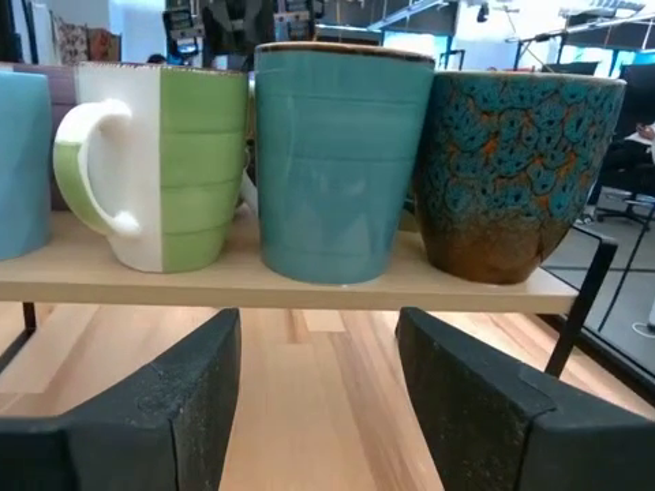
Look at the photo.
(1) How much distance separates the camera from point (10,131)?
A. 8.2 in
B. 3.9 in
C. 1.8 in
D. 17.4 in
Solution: A.
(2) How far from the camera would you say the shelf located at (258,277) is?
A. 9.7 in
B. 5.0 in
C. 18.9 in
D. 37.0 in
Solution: A.
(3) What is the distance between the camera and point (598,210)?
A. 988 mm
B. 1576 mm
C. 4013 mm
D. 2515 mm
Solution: C.
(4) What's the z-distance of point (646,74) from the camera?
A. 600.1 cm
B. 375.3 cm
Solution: B.
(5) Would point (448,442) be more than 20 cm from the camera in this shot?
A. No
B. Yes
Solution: A.
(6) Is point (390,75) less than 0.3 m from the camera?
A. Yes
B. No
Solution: A.
